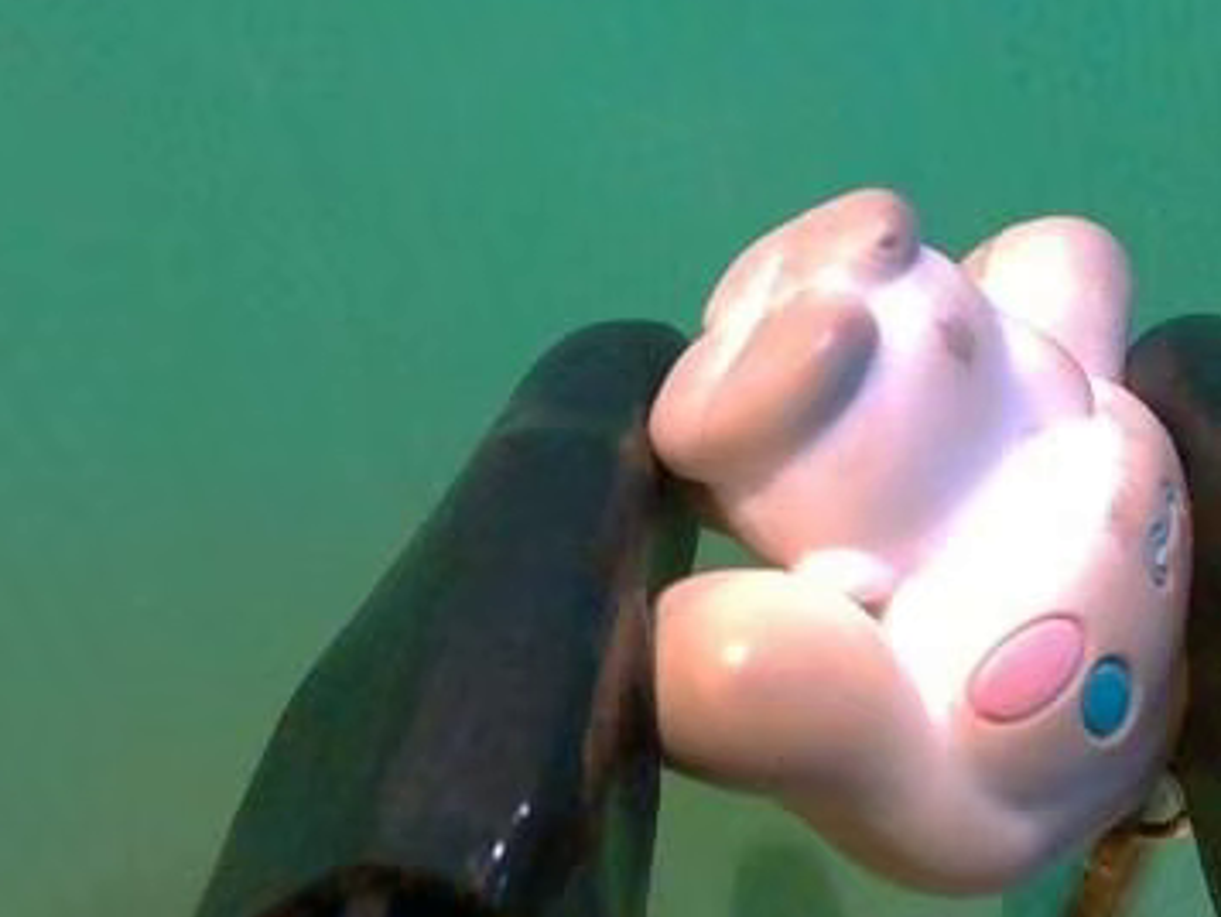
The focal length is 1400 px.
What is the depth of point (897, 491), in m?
0.078
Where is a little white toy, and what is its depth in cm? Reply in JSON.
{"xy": [908, 425], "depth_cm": 7.7}
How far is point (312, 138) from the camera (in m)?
0.132
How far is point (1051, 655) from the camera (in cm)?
7.5
